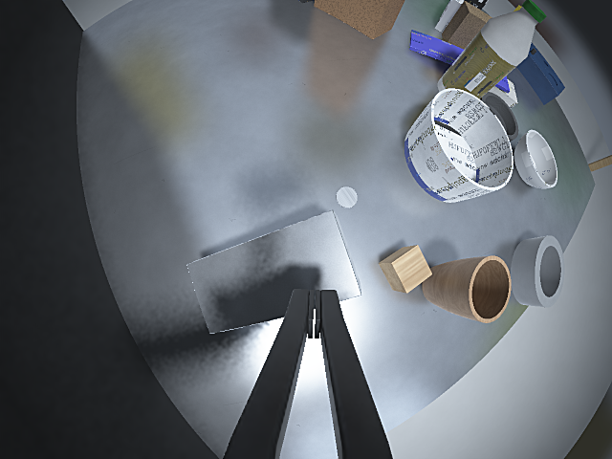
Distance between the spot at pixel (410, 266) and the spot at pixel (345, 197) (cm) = 10.0
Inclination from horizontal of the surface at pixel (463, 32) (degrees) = 90
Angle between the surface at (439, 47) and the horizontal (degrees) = 8
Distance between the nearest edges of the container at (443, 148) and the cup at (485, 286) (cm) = 6.9
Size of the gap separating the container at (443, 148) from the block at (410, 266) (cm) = 7.4
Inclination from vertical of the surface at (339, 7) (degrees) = 0
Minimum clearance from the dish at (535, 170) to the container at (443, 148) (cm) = 9.6
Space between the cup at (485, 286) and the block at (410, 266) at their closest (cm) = 0.7
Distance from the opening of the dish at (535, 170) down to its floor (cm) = 4.0
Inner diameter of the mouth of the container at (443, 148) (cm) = 12.1
